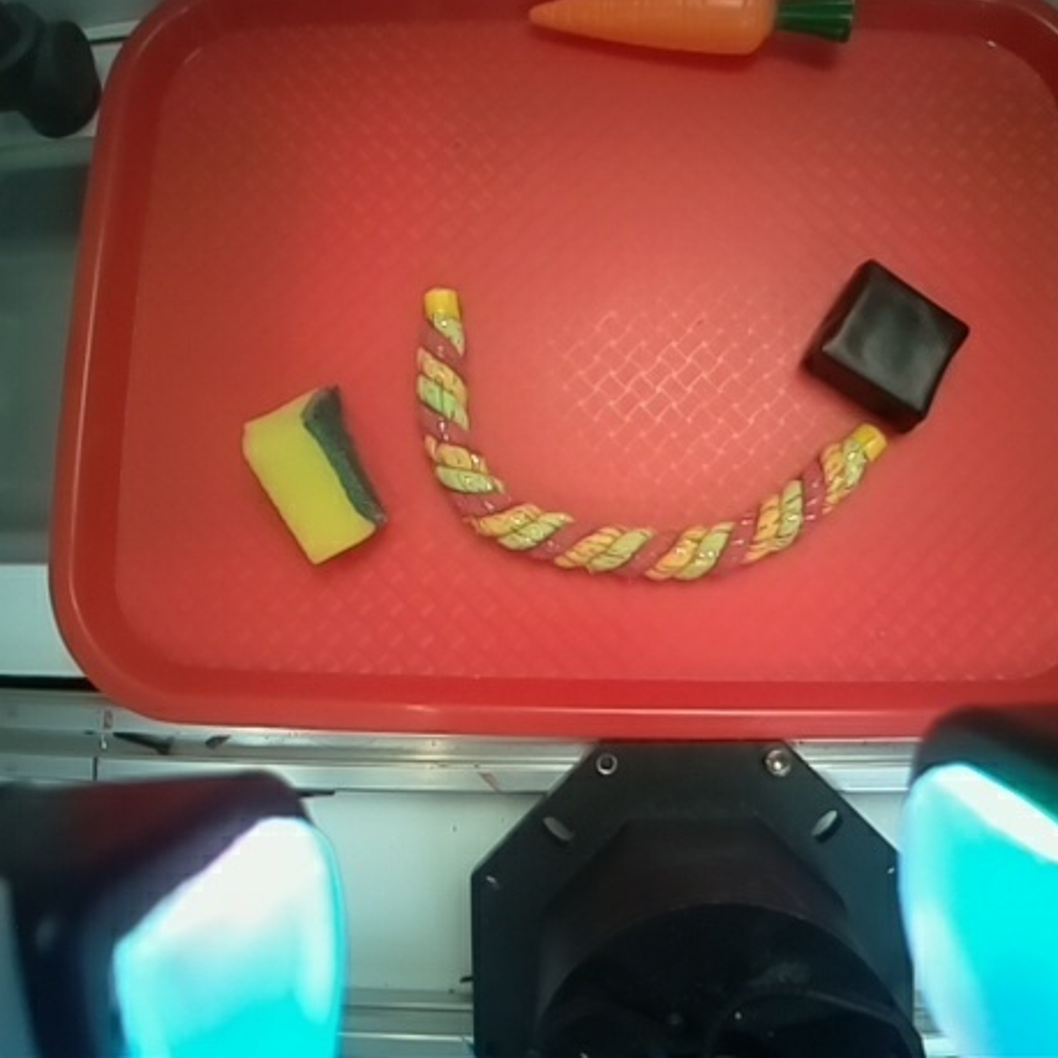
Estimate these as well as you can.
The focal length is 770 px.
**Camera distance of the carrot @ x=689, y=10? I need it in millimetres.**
293

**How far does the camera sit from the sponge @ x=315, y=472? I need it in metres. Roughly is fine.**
0.25

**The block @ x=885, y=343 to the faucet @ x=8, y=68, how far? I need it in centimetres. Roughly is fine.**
36

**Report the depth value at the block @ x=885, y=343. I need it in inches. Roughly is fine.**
11

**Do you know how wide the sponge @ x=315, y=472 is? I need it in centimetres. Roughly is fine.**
3

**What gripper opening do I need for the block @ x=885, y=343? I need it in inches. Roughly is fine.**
2

